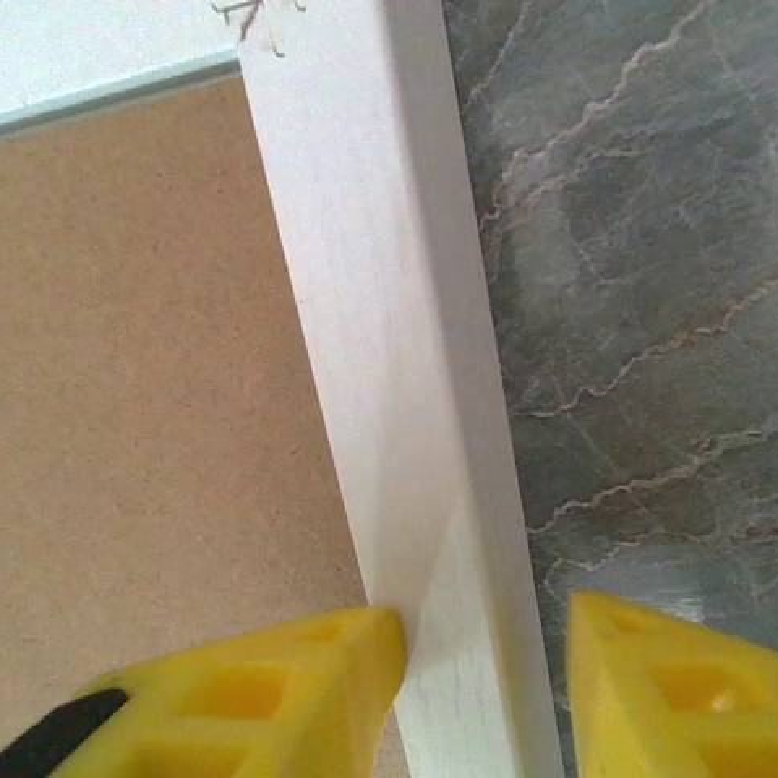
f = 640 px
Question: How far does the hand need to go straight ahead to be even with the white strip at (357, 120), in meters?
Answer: Roughly 0.015m ahead of the tips.

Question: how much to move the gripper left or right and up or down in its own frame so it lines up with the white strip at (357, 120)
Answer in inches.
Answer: Move the gripper 0.6in to the left and 2.7in up.

